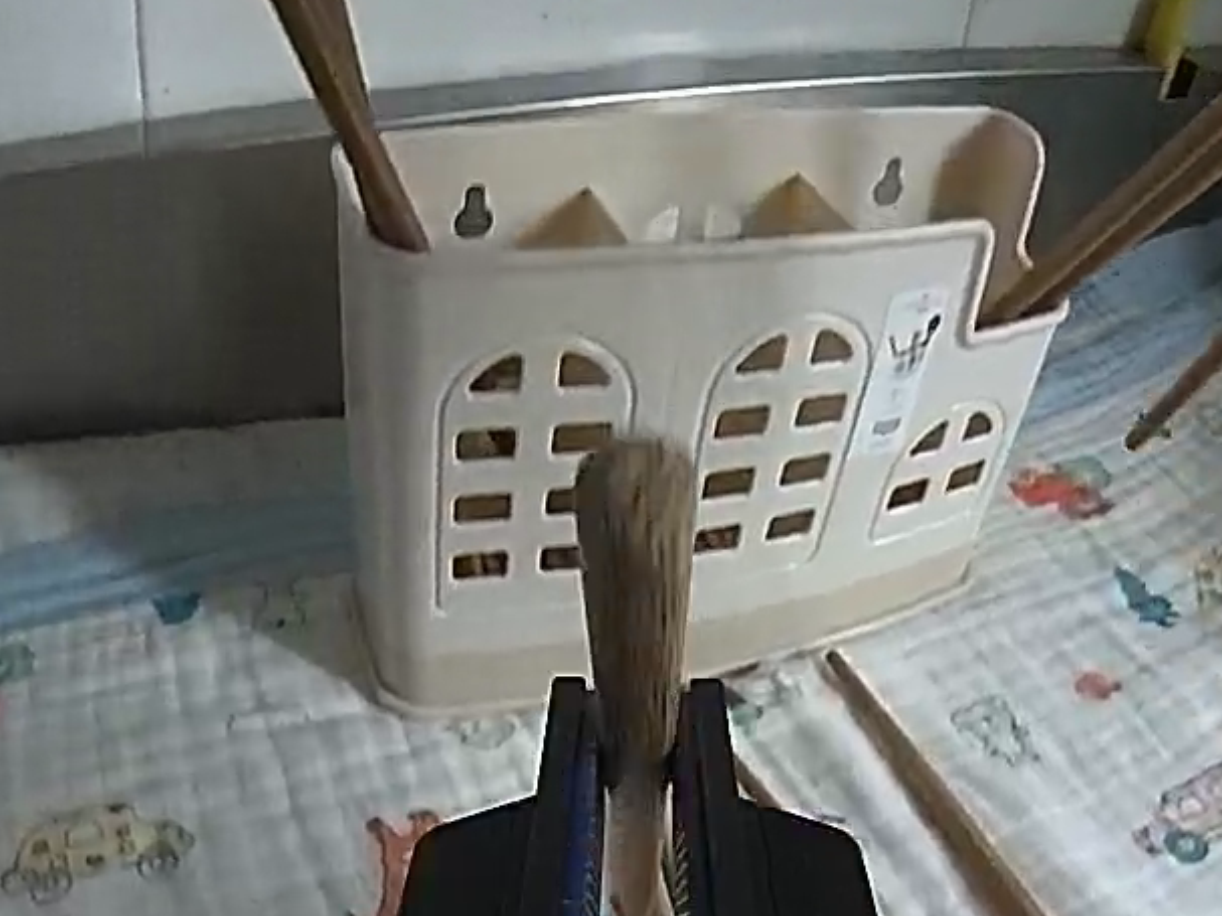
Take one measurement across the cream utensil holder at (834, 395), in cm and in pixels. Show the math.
Physical span ≈ 15.7 cm
Opposite edges: (678, 107), (728, 668)
Span in pixels = √((728 - 678)² + (668 - 107)²) = 563 px
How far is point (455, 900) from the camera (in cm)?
9.0
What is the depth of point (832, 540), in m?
0.34
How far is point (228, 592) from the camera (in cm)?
35.3
